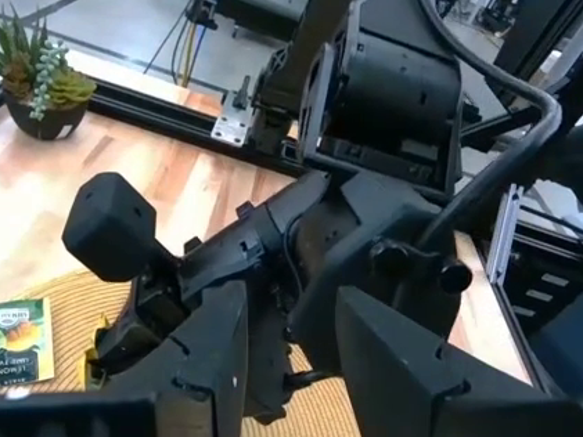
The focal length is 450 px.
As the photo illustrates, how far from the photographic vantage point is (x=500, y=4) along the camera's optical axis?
4611 millimetres

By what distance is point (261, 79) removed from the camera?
24.33 inches

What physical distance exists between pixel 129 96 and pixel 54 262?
353 millimetres

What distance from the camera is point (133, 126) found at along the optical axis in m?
0.650

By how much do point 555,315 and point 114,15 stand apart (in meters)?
3.394

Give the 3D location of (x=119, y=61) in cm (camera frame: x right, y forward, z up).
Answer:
(-105.5, 268.1, 96.4)

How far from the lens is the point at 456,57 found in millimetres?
240

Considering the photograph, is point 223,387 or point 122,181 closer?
point 223,387

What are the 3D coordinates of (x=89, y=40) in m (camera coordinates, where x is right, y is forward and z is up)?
(-1.281, 2.751, 1.127)

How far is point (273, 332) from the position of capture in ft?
0.777

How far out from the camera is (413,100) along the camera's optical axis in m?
0.221

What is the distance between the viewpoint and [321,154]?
21.5 centimetres

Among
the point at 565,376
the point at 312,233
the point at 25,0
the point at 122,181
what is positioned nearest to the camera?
the point at 312,233

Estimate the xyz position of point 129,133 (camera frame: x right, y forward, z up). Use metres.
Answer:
(-0.235, 0.633, 0.123)

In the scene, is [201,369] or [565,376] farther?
[565,376]

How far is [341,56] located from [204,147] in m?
0.471

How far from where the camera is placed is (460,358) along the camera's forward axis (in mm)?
71

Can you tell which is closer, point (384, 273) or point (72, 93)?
point (384, 273)

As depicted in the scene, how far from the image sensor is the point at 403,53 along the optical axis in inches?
8.89

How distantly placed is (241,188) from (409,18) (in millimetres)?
409

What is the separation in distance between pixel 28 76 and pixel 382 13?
0.452 m

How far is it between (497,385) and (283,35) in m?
0.944

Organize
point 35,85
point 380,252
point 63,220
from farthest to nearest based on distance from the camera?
point 35,85
point 63,220
point 380,252
